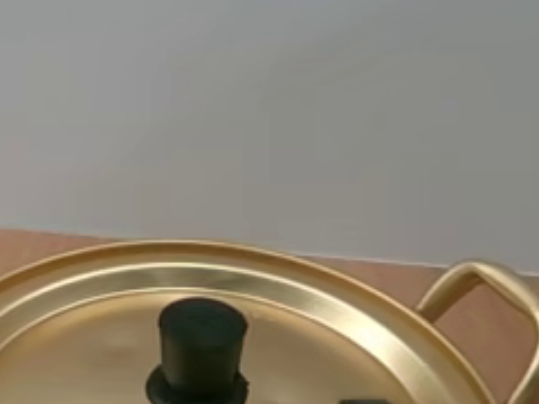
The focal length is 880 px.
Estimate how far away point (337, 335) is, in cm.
27.6
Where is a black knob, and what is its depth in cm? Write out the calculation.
Pixel: (201, 357)
Endpoints: (160, 361), (239, 361)
Size in pixels = 239 - 160 = 79 px
Real size ≈ 2.0 cm
Distance from the camera = focal length · real size / size in pixels = 880 · 2.0 / 79 = 22.3 cm
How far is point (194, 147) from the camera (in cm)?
42.1
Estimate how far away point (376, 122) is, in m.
0.411
